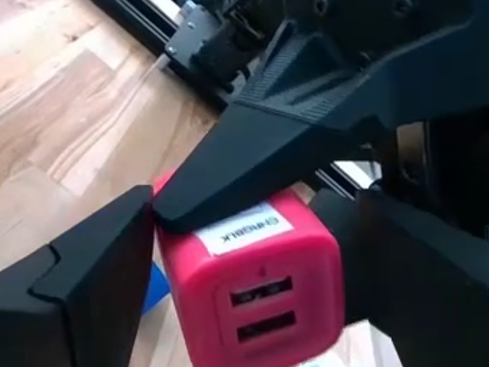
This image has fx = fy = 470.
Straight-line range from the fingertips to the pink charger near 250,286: 26 mm.
